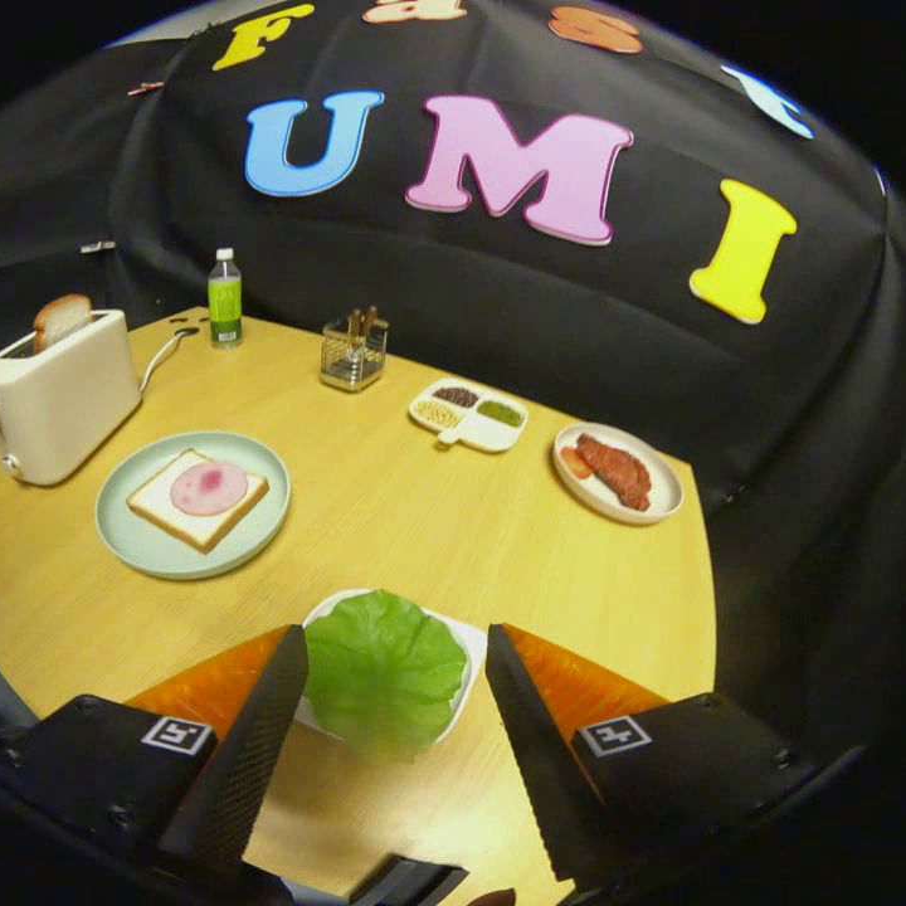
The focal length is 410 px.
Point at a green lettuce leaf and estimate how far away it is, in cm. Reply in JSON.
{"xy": [383, 649], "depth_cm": 25.4}
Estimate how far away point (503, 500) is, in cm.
46.4
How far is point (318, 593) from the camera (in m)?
0.331
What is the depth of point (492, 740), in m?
0.233
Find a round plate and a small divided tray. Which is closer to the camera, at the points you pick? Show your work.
Round plate: pixel (149, 549), depth ≈ 31.8 cm
Small divided tray: pixel (456, 419), depth ≈ 56.8 cm
Compare the depths: 31.8 < 56.8
Closer: round plate
